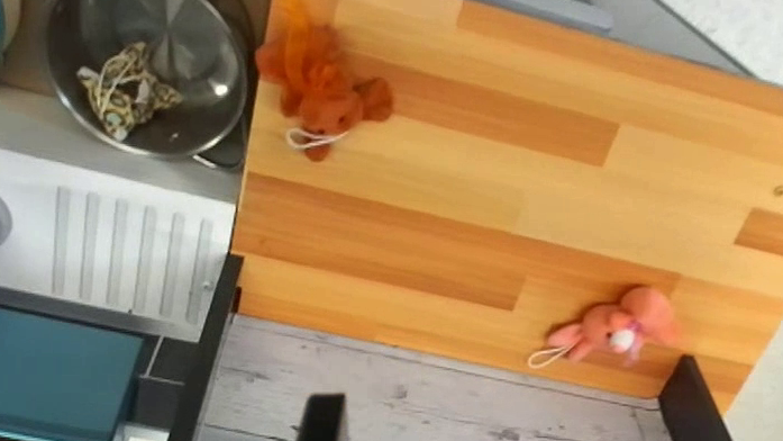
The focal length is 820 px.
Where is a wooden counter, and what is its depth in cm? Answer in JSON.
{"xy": [508, 183], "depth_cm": 52.2}
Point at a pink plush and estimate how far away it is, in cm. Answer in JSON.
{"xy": [618, 324], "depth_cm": 55.6}
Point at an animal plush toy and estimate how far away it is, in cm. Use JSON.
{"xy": [327, 93], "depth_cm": 44.9}
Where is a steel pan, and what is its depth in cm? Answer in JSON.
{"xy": [192, 43], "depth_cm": 54.3}
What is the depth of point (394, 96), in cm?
48.9
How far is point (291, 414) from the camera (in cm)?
50.8
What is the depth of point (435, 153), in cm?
51.0
